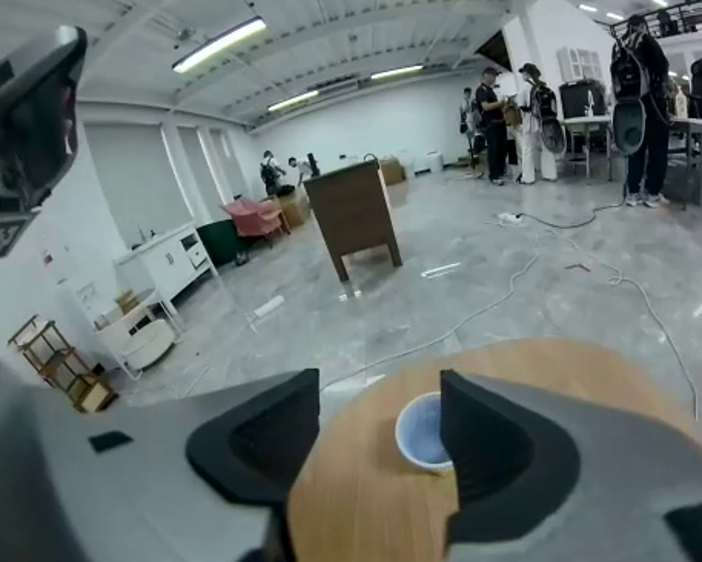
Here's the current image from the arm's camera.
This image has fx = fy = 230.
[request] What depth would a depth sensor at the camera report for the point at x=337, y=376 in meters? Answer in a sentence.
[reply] I'd estimate 0.98 m.
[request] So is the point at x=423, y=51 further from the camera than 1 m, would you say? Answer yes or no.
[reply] Yes.
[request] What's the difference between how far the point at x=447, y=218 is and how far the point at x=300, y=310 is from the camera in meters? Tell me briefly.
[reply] Approximately 0.61 m.
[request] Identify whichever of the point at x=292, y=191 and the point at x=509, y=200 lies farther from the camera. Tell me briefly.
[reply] Looks like the point at x=292, y=191.
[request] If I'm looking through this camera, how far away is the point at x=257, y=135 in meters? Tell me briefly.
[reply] 5.11 m, roughly.
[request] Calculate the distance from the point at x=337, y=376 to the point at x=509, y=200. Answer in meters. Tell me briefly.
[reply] Around 2.48 m, point to point.
